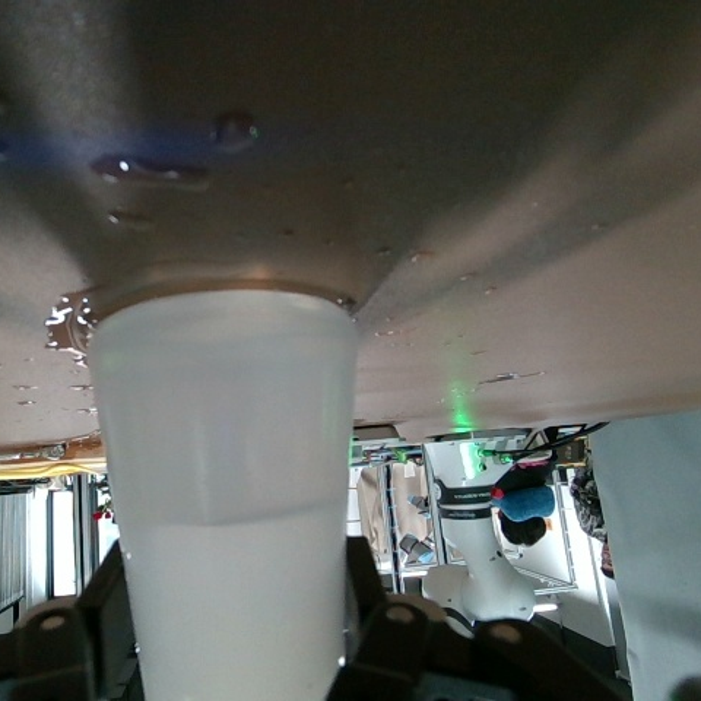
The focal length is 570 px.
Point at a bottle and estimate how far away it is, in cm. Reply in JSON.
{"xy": [225, 482], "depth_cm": 11.9}
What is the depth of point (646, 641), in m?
1.825
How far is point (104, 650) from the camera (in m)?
0.121
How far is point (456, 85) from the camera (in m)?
0.062
